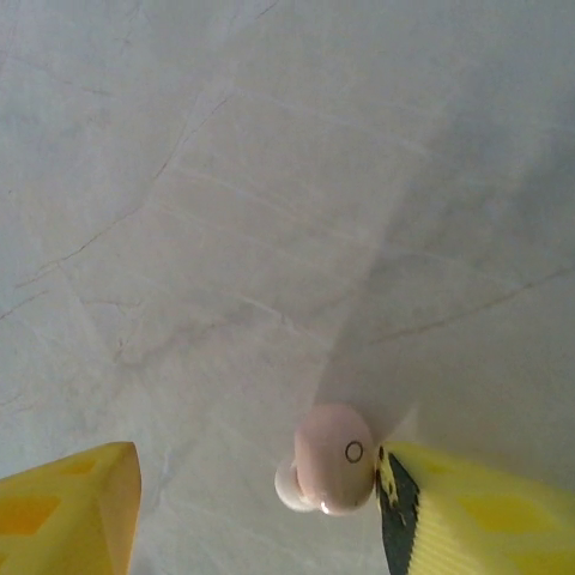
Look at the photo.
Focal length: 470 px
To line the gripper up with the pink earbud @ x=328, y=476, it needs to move 1.4 centimetres right.
